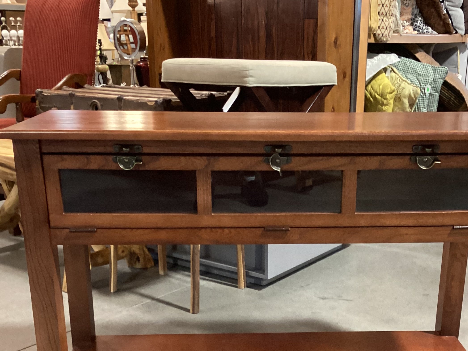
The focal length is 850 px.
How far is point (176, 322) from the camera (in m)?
2.906
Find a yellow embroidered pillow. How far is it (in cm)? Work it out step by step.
Position in the image: (402, 92)
Endpoints: (392, 67), (410, 111)
Size in the image = sqrt((410 - 392)^2 + (111 - 67)^2) = 48 px
True size ≈ 21.0 cm
Depth = focal length * true size / size in the image = 850 * 21.0 / 48 = 371.9 cm
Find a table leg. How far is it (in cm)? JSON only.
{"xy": [44, 287], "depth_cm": 217.9}
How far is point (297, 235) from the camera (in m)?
2.174
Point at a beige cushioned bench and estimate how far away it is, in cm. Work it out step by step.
Position in the image: (251, 83)
Endpoints: (161, 79), (335, 84)
Size in the image = sqrt((335 - 161)^2 + (84 - 79)^2) = 174 px
True size ≈ 57.3 cm
Depth = focal length * true size / size in the image = 850 * 57.3 / 174 = 279.9 cm
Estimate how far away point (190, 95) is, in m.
2.956
